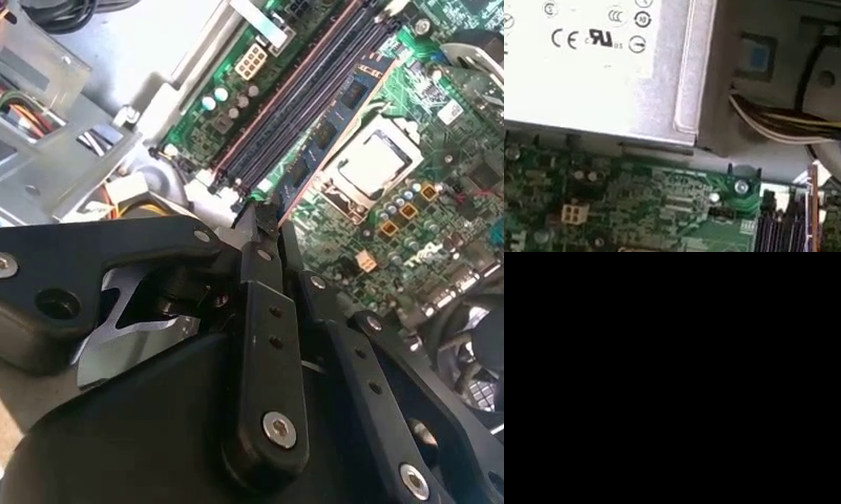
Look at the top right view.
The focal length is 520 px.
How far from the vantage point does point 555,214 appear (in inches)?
12.15

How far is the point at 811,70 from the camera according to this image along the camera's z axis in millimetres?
303

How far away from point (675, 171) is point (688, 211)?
25 mm

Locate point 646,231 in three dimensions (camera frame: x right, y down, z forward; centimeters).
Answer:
(-1.5, 6.1, 30.3)

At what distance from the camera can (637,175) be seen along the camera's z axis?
0.307 metres

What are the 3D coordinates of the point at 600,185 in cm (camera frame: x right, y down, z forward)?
(-4.1, 3.5, 30.9)

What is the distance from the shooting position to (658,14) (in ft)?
0.536

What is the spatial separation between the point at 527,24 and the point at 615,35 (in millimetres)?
27

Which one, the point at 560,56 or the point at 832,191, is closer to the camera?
the point at 560,56

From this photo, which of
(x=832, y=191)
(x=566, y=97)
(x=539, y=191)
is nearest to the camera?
(x=566, y=97)

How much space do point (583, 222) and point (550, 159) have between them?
0.134ft

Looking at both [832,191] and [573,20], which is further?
[832,191]

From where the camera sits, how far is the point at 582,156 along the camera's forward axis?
0.313 metres

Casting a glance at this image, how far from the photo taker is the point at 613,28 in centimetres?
16.5

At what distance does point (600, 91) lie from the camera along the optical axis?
6.46 inches

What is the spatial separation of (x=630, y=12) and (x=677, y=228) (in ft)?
0.541

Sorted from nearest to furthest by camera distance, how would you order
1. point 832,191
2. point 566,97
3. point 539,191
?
point 566,97
point 832,191
point 539,191

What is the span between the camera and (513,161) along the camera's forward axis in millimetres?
319

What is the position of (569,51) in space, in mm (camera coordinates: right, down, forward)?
(-30, -21, 166)

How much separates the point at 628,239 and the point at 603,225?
0.017m

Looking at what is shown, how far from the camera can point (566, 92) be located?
0.166m

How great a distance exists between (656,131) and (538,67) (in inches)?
1.56

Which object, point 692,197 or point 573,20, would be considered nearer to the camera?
point 573,20
